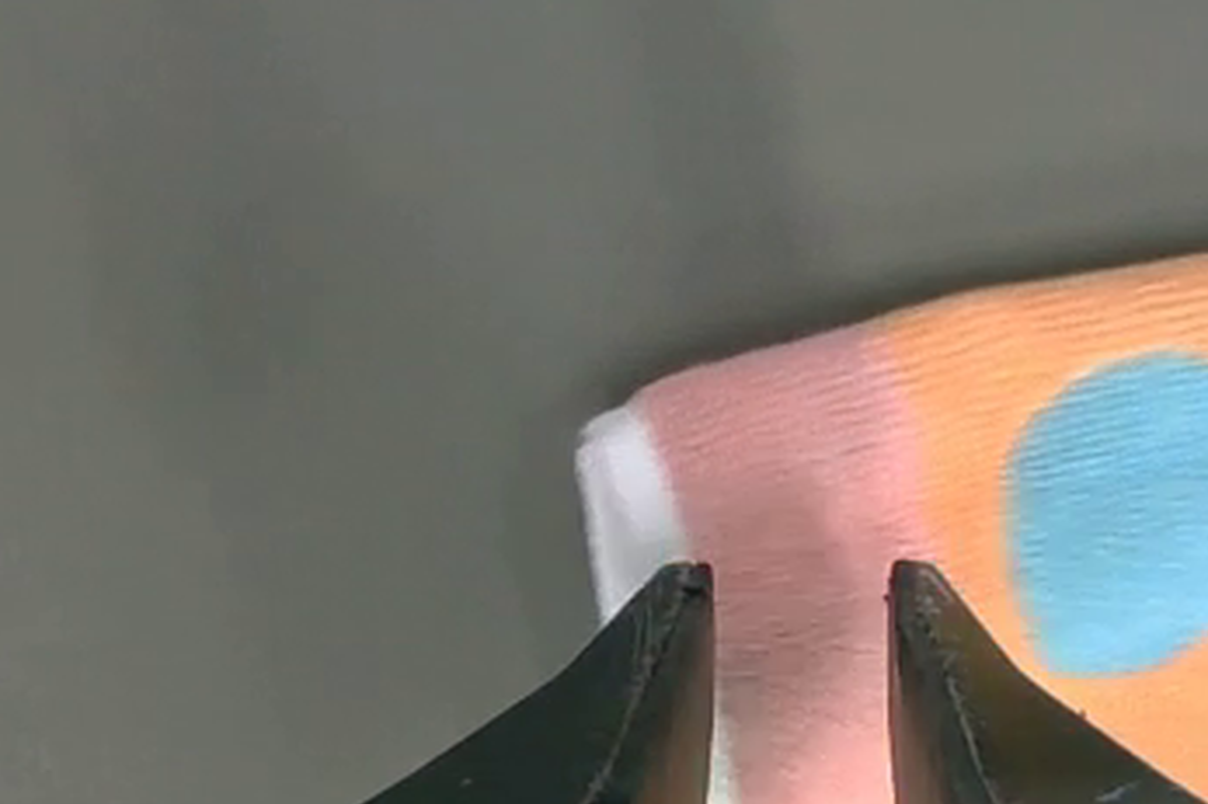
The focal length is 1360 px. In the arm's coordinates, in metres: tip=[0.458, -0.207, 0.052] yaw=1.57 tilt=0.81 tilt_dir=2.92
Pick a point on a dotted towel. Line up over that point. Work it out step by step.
Dotted towel: at (1188, 530)
Spot straight below the gripper: (767, 570)
Error right in the image ≈ 0.056 m
Error up in the image ≈ 0.003 m
Image right, in the arm's axes = (cos(yaw), sin(yaw)) = (cos(1.57), sin(1.57)) = (0.001, 1.000)
Image up, in the arm's axes = (-sin(yaw), cos(yaw)) = (-1.000, 0.001)
Move = error right · image right + error up · image up = 0.056 · (0.001, 1.000) + 0.003 · (-1.000, 0.001) = (-0.003, 0.056) m
Goal = tip + move = (0.458, -0.207) + (-0.003, 0.056) = (0.455, -0.151) m
Length of the move = √((-0.003)² + 0.056²) = 0.056 m
Lined up before moving (within 0.02 m)? 0.056 ≥ 0.02, so no
